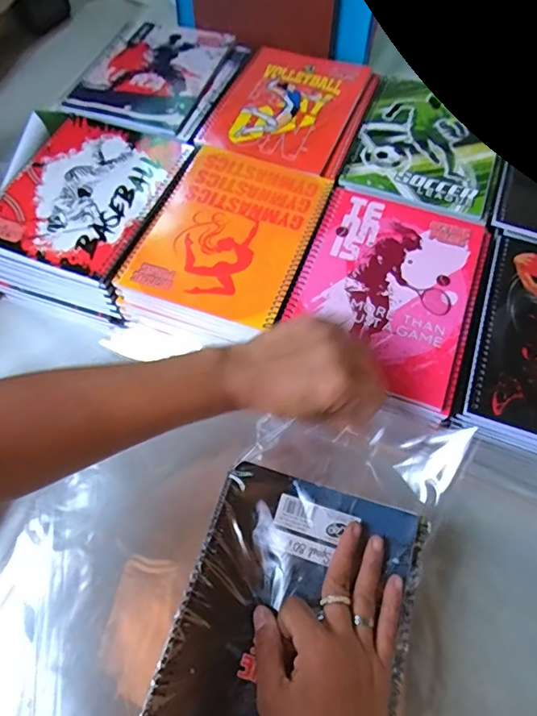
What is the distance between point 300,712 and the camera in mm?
276

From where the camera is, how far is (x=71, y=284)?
46.7cm

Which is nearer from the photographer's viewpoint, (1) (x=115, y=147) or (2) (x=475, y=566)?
(2) (x=475, y=566)

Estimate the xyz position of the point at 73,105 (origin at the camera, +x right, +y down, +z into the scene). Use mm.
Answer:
(-224, -291, 546)

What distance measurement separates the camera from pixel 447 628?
1.280 ft

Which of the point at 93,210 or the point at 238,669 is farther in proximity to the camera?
the point at 93,210

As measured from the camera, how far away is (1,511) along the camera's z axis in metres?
0.423

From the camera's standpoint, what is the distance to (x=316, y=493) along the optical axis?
373mm

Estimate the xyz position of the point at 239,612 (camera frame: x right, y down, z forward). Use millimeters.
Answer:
(-21, 181, 338)

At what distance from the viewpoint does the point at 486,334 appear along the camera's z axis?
1.329ft

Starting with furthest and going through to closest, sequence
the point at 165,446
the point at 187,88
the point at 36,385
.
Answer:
the point at 187,88 > the point at 165,446 > the point at 36,385

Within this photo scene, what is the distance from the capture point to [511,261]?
440 mm

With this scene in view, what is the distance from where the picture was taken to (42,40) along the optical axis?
776 millimetres

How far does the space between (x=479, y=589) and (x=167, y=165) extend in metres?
0.502

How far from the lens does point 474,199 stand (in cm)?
48.1

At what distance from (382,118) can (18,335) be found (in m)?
0.483

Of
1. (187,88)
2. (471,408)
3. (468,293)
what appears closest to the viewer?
(471,408)

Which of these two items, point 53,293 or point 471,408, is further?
point 53,293

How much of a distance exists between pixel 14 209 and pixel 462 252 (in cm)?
43.0

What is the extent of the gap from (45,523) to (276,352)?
10.54 inches

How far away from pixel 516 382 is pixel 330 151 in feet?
1.015

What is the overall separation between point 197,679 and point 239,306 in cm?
28.0

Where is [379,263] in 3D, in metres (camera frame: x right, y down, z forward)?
(0.102, -0.087, 0.437)
